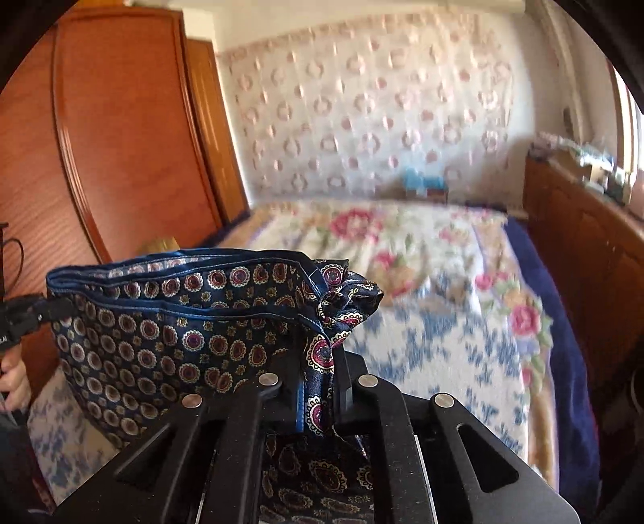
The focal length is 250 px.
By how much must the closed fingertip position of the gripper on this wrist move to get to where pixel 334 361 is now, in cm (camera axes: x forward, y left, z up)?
(-4.2, -0.5, 0.1)

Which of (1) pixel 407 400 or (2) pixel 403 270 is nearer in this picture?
(1) pixel 407 400

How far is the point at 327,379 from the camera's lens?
8.1cm

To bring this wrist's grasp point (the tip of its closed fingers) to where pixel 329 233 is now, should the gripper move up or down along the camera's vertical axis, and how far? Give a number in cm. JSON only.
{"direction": "up", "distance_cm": 17.3}

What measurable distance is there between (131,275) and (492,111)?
201.4 cm

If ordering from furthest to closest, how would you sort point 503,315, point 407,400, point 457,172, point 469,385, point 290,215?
1. point 457,172
2. point 290,215
3. point 503,315
4. point 469,385
5. point 407,400

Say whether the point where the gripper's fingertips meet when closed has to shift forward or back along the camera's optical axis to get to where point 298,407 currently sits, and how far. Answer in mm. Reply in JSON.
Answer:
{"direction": "back", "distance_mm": 62}

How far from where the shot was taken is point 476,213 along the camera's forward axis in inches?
40.66

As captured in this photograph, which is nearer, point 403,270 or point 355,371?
point 355,371

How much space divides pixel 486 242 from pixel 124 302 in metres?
1.064

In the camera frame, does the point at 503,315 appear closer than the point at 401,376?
No

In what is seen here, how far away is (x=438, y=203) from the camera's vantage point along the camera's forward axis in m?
1.489

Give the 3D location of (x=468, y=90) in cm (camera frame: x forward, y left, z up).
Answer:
(114.2, -105.1, 121.2)

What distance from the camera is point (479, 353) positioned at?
0.194 metres

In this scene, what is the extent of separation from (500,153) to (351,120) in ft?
3.813

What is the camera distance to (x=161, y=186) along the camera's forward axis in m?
0.930

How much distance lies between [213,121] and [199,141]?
88.5 centimetres

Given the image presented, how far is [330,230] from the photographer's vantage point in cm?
106.9

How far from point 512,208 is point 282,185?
1983mm

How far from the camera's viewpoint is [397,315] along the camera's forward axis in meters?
0.262

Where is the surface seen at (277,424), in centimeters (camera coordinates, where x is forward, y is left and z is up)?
(6.2, 1.2, -4.7)

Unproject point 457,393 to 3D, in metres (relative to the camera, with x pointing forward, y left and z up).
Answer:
(0.169, -0.123, -0.110)

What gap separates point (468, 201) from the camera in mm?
1599

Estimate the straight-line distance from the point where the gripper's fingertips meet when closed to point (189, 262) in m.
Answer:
0.088

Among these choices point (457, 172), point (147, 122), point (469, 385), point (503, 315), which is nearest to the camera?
point (469, 385)

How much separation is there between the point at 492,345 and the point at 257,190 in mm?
2306

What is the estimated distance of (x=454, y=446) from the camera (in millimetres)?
41
